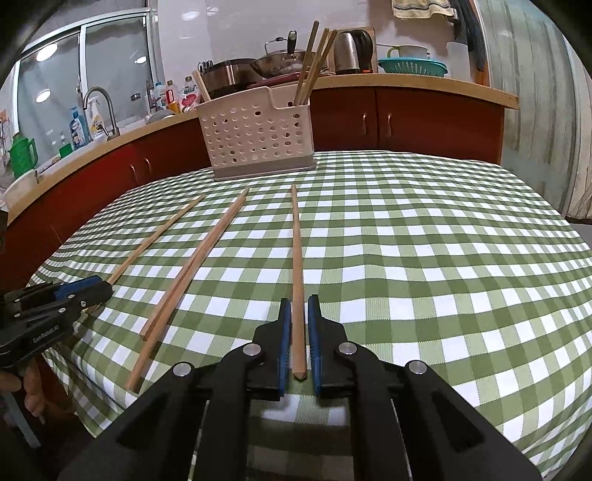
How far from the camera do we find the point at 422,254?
0.154 m

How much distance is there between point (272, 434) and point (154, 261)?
193 mm

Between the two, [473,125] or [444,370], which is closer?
[444,370]

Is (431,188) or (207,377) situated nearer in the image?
(207,377)

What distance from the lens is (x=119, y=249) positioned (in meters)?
0.236

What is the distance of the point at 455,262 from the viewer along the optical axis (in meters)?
0.141

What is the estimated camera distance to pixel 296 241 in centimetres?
18.5

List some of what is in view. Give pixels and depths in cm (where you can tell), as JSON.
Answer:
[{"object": "outer chopstick", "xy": [296, 266], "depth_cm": 15.9}, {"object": "green jug", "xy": [22, 153]}]

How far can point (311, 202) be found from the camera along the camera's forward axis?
24.8cm

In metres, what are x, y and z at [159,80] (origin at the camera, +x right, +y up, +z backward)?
(-0.930, 1.137, -0.987)

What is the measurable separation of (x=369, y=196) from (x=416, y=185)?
0.254 ft

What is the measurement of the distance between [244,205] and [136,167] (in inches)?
26.92

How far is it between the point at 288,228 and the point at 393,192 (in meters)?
0.136

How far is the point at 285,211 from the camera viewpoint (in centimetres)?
23.8

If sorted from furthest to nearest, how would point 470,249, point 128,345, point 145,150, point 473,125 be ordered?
1. point 145,150
2. point 473,125
3. point 470,249
4. point 128,345

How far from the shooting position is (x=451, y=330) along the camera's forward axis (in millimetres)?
100

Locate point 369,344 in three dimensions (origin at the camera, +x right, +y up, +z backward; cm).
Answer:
(3.7, -4.9, -10.6)

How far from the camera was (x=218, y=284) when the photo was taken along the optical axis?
0.158 meters
